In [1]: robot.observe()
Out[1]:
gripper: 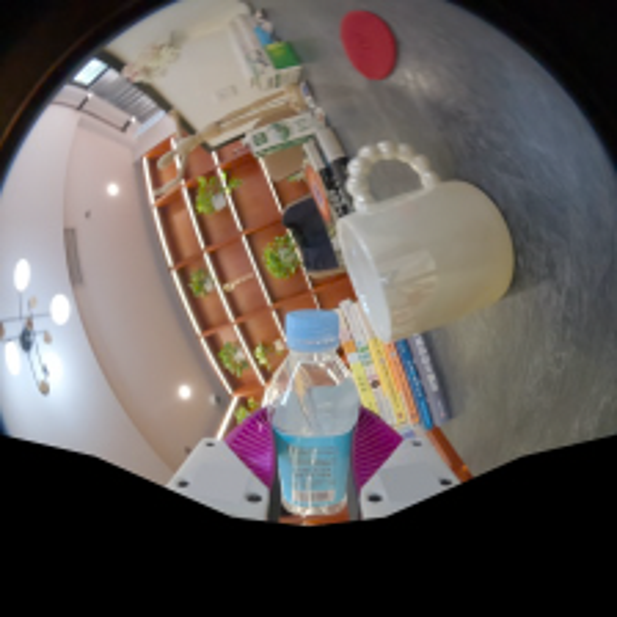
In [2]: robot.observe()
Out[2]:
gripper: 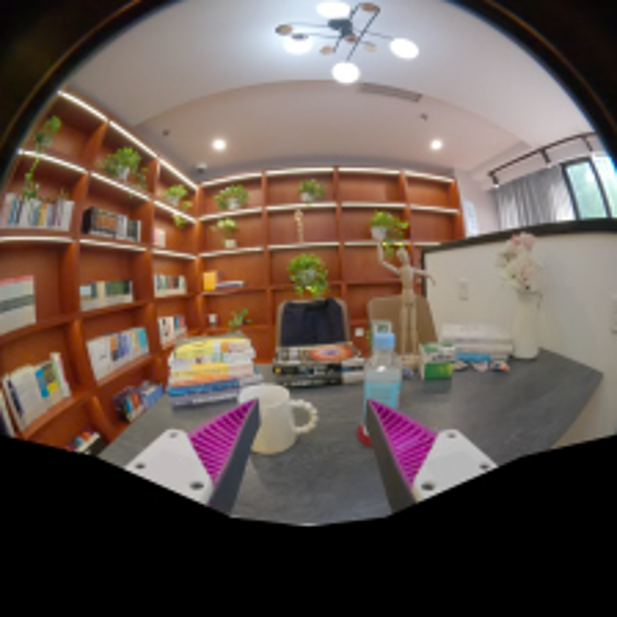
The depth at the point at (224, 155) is 207.4 cm.
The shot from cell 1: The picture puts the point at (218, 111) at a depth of 79.2 cm.
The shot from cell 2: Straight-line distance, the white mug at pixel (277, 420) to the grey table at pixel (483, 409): 38.0 cm.
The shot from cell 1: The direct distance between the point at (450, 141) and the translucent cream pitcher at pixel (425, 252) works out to 8.7 cm.
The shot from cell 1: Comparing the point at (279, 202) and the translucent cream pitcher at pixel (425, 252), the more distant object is the point at (279, 202).
